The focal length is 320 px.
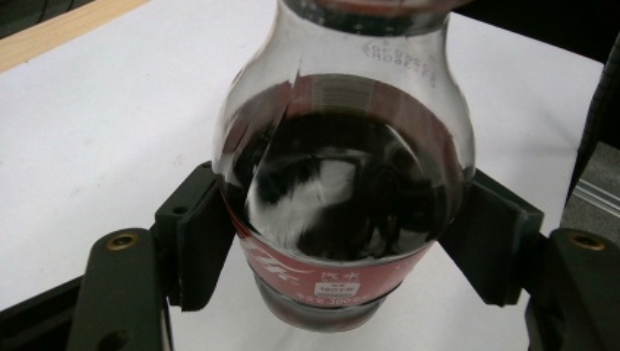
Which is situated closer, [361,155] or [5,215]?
[361,155]

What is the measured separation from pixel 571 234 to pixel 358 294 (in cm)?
5.1

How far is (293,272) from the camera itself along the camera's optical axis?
0.261 feet

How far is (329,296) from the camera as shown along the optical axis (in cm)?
8.6

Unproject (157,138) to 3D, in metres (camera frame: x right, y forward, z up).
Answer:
(-0.133, 0.274, 0.033)

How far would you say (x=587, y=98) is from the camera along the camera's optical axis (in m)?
0.33

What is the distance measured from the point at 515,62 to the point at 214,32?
351 mm

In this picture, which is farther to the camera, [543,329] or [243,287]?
[243,287]

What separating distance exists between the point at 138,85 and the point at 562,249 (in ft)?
1.14

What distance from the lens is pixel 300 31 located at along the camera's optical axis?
60 millimetres

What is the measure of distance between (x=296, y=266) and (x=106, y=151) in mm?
255

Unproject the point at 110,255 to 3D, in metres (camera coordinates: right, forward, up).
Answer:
(-0.041, 0.064, -0.016)

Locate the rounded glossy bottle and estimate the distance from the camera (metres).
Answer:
(344, 176), 0.067 metres

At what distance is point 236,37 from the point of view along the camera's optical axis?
14.33 inches

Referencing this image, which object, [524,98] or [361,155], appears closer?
[361,155]

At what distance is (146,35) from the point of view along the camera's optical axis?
35.7cm

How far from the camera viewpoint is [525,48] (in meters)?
0.38

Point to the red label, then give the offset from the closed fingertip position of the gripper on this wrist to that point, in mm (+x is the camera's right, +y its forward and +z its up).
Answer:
(322, 277), offset (-7, -34, -23)

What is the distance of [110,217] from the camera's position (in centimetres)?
23.1
